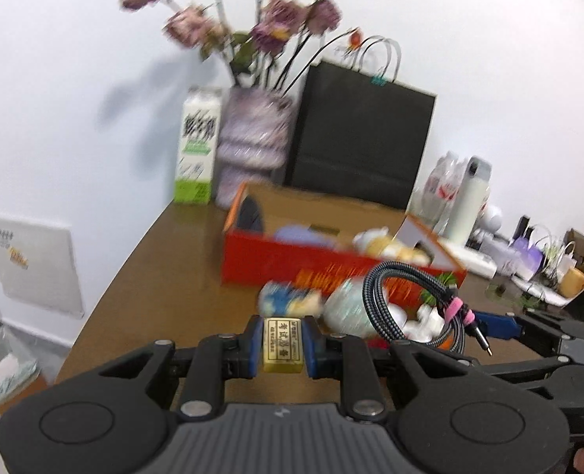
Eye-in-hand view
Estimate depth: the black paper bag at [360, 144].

54.7 centimeters

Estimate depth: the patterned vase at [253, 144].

50.6 centimeters

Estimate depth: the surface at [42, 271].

68.3 centimeters

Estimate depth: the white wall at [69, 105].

52.3 centimeters

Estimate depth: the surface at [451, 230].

61.5 centimeters

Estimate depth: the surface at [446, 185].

65.5 centimeters

